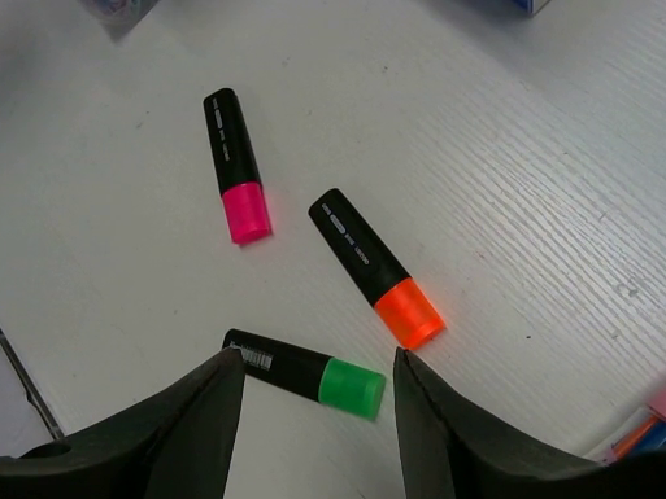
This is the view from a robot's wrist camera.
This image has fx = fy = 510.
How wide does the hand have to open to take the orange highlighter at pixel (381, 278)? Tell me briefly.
The orange highlighter at pixel (381, 278): about 2.5 cm.
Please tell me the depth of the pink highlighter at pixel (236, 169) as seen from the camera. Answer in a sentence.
Its depth is about 31.9 cm.
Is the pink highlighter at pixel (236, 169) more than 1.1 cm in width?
yes
